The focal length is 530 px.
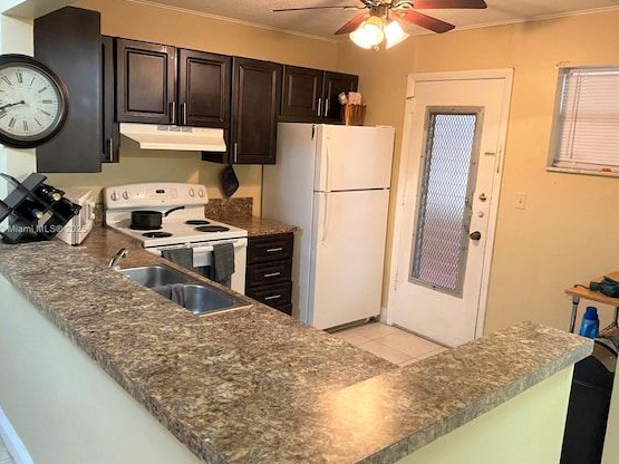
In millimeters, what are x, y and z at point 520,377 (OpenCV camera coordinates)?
(508, 351, 1280)

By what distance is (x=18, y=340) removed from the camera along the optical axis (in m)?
2.26

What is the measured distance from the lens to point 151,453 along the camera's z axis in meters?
1.26

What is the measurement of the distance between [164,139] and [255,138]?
83 centimetres

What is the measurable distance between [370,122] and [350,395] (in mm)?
3831

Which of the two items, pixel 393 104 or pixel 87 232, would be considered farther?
pixel 393 104

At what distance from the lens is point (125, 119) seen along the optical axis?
3.38 metres

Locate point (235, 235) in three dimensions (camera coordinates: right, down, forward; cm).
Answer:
(-52, 3, 372)

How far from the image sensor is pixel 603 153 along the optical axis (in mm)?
3297

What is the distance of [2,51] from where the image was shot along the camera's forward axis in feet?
7.21

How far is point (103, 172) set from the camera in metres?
3.66

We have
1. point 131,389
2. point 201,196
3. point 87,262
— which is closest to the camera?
point 131,389

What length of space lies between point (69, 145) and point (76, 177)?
97 cm

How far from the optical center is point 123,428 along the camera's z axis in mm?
1401

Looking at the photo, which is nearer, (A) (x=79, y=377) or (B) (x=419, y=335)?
(A) (x=79, y=377)

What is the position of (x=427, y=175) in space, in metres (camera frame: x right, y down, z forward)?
(0.96, -0.46, 4.30)

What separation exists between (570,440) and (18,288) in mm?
2419

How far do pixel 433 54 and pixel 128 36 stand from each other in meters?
2.29

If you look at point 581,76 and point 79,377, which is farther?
point 581,76

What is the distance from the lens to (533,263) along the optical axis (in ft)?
12.1

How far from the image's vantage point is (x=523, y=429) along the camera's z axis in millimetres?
1447

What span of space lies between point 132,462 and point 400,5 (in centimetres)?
256

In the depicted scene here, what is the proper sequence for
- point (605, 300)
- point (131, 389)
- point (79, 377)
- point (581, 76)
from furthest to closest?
point (581, 76), point (605, 300), point (79, 377), point (131, 389)
